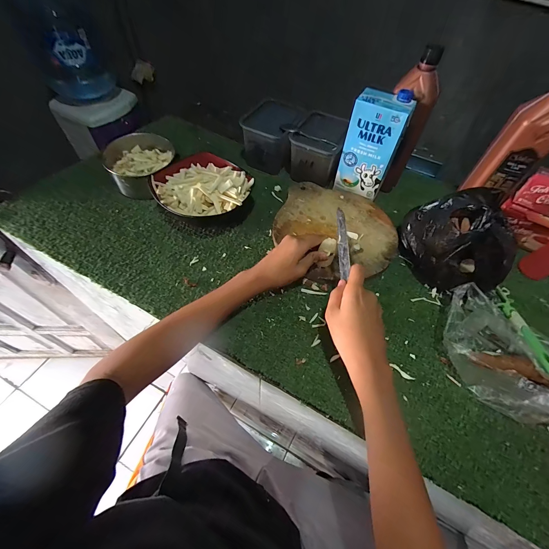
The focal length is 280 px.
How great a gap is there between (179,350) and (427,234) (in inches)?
16.66

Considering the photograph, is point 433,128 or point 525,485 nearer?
point 525,485

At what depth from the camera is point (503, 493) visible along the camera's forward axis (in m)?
0.336

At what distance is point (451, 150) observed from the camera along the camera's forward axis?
4.947 ft

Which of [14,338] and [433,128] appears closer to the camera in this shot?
[14,338]

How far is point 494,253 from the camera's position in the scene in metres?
0.421

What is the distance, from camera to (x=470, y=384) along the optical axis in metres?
0.401

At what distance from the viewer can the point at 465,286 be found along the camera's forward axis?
442 mm

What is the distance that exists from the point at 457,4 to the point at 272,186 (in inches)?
50.47

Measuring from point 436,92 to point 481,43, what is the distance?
1.161 metres

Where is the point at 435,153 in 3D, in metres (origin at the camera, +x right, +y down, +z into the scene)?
(0.900, -0.676, 1.556)

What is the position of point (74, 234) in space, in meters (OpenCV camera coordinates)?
(-0.380, -0.076, 0.529)

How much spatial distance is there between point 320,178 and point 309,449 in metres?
1.105

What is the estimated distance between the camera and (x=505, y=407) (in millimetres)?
374

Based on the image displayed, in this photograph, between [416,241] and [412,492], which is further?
[416,241]

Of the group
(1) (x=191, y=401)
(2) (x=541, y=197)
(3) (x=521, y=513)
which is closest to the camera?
(3) (x=521, y=513)

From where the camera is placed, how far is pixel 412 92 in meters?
0.485

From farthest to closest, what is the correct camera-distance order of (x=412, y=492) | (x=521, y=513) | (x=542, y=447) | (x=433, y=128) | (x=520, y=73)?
(x=433, y=128)
(x=520, y=73)
(x=542, y=447)
(x=521, y=513)
(x=412, y=492)

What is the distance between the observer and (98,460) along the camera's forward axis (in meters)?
0.264

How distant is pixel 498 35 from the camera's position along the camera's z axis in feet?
3.830

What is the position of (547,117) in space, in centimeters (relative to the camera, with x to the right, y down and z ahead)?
(43.8, -25.2, 44.8)

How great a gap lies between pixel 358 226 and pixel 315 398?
0.340 metres

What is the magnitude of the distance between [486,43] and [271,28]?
982 millimetres
